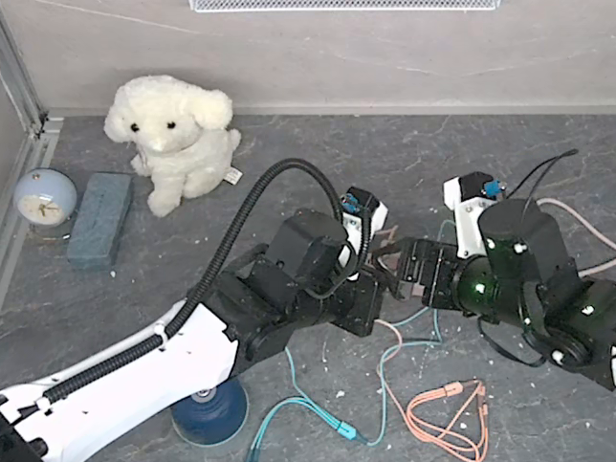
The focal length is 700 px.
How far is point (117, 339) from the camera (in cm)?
96.4
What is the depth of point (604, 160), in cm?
116.8
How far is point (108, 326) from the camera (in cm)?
97.7
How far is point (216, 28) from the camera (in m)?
1.137
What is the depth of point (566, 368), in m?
0.594
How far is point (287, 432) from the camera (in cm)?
87.9
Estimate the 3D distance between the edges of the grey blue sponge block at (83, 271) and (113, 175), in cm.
16.1
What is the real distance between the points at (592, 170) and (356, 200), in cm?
59.4
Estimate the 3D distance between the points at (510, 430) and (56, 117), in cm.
92.3
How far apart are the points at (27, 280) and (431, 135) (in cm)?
68.2
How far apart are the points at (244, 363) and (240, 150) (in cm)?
60.1
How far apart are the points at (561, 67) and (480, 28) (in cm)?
17.7
